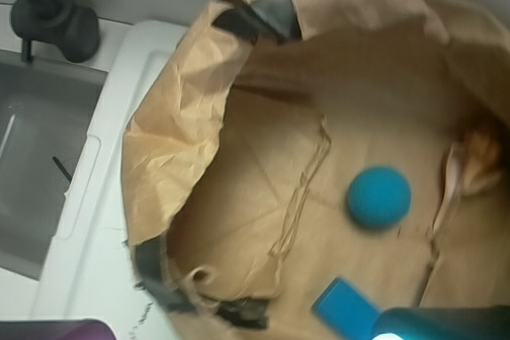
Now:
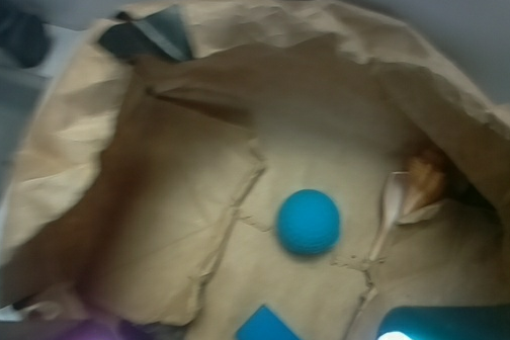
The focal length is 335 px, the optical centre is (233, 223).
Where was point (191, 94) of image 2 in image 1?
[255, 80]
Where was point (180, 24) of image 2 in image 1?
[292, 7]
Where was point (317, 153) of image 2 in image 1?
[377, 132]
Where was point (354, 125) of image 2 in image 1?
[413, 105]
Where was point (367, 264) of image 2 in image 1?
[431, 235]
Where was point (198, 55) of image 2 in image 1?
[303, 36]
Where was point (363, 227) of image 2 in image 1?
[425, 200]
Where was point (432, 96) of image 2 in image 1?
[503, 73]
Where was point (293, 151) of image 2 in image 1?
[355, 131]
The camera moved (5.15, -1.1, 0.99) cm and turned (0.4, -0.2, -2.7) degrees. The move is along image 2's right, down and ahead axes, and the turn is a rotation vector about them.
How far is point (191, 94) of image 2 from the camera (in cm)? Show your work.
In image 1: (255, 80)
Lens distortion: small
Without the rotation = (255, 80) rotated by (-0.4, 0.2, 2.7) degrees = (263, 84)
Disparity in x = 263 - 191 = 72 px
Pixels from centre = 263 - 233 = 30 px
Depth = (focal length * move right - pixels from centre * move ahead) / disparity = (335 * 5.15 - 30 * 0.99) / 72 = (1725.25 - 29.7) / 72 = 1695.55 / 72 = 23.5 cm
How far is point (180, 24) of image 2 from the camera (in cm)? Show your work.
In image 1: (292, 7)
Lens distortion: too large to triangulate
Estimated depth: about 13.2 cm
